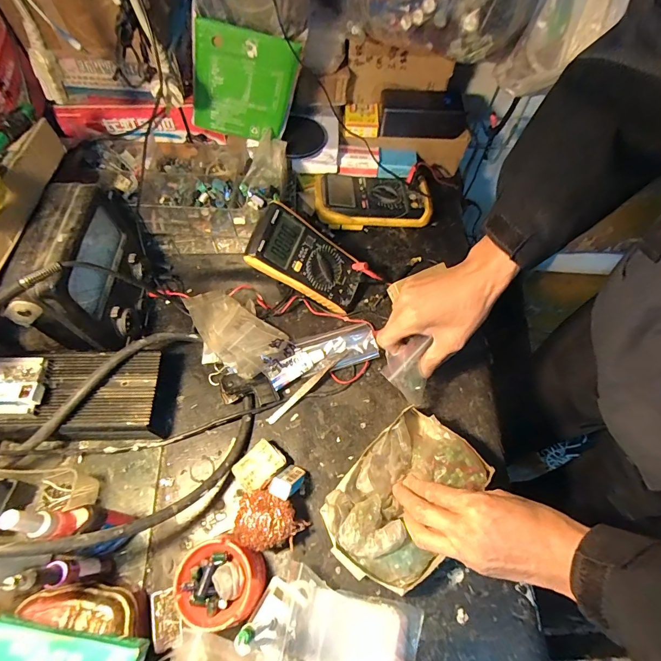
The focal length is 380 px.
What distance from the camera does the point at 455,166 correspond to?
2.289 ft

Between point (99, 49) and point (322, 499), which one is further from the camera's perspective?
point (99, 49)

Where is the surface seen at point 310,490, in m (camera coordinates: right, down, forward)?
(-0.025, 0.195, 0.453)

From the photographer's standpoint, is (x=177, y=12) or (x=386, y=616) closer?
(x=386, y=616)

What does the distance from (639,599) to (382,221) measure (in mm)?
535

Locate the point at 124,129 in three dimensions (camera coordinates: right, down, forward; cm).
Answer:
(-33.1, -31.9, 61.4)

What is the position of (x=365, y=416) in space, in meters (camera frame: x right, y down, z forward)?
(0.045, 0.114, 0.497)

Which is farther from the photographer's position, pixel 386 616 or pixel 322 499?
pixel 322 499

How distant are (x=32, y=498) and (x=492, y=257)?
22.95 inches

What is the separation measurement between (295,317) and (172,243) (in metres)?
0.23

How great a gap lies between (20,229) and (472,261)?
0.48 meters

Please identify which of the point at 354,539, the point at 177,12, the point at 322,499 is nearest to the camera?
the point at 354,539

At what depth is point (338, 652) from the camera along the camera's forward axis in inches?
14.08

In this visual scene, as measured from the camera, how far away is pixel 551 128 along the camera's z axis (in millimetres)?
375

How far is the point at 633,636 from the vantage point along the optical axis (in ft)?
0.87

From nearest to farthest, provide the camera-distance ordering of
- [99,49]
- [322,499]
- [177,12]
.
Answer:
[322,499] → [99,49] → [177,12]

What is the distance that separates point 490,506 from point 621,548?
0.09 m

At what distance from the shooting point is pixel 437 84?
618 mm

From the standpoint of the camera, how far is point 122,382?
0.46 metres

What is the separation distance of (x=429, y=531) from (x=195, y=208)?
481 millimetres

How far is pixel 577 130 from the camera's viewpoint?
0.36m

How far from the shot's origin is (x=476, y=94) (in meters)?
0.72

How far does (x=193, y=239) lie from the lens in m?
0.59
